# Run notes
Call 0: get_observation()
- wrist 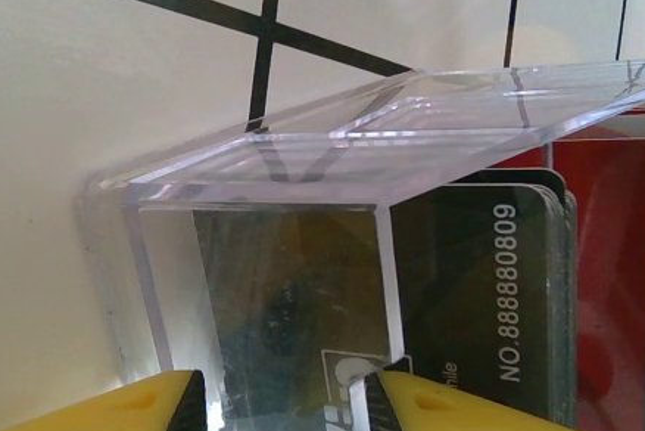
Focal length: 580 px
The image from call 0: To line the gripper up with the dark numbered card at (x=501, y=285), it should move 29 millimeters right and 24 millimeters up.
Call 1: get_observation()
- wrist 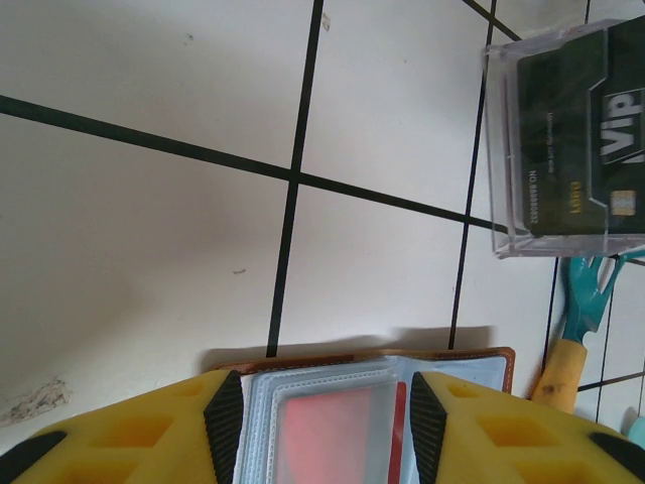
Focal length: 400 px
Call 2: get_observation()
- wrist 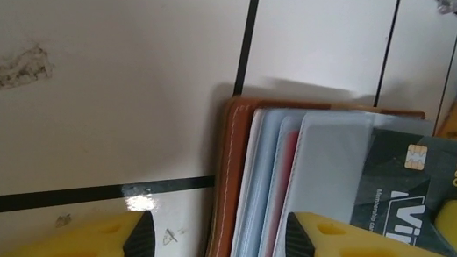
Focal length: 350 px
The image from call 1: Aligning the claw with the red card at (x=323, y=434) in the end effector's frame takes 1 millimeter left and 51 millimeters down.
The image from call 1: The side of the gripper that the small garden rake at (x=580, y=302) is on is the right.
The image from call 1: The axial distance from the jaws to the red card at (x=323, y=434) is 28 millimeters.
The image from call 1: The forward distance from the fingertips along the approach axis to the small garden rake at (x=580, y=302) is 146 millimeters.
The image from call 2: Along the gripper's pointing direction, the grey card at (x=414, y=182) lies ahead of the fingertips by 57 millimeters.
